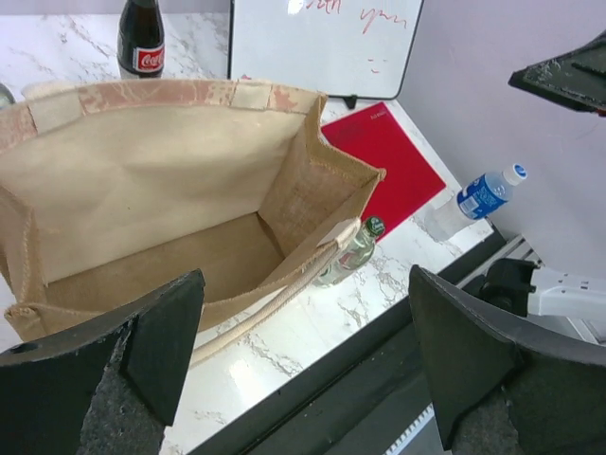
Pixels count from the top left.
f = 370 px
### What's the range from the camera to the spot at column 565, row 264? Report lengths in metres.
Estimated at 0.817 m.

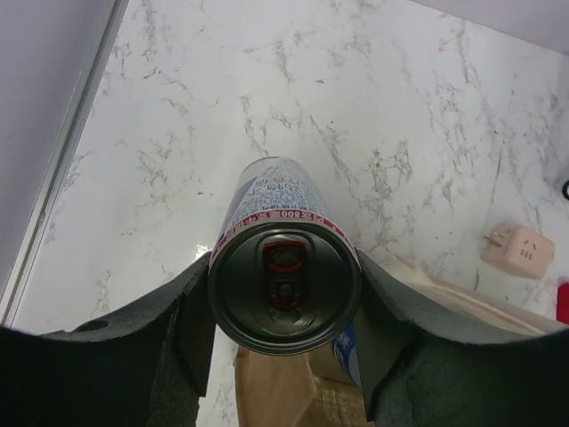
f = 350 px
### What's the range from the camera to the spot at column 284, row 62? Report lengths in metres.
Estimated at 0.499 m.

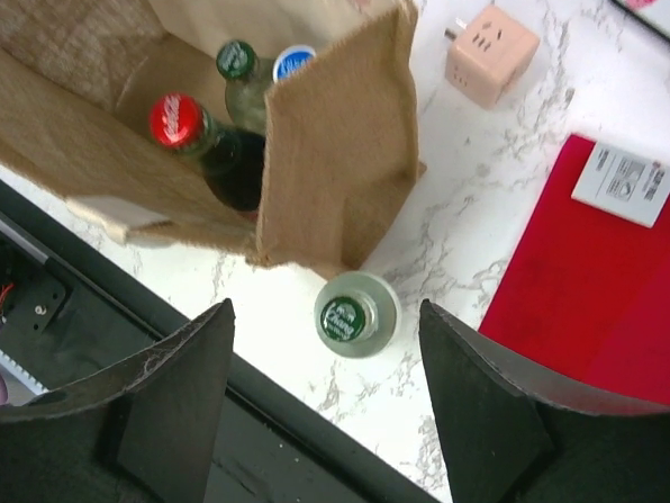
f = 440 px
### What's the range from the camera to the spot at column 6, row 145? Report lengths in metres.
Estimated at 0.241 m.

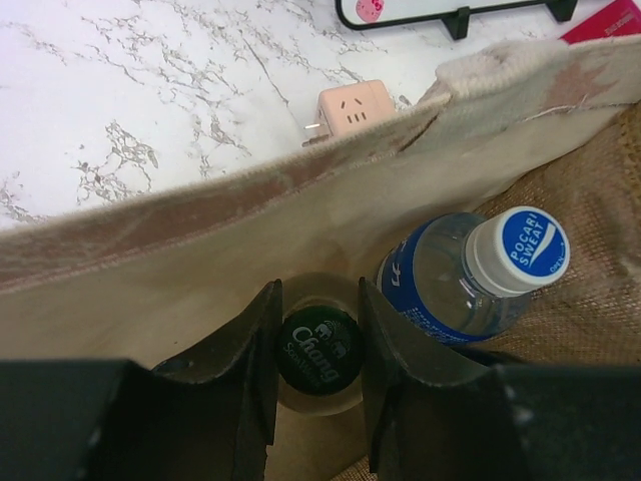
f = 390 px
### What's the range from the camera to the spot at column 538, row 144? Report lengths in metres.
Estimated at 0.139 m.

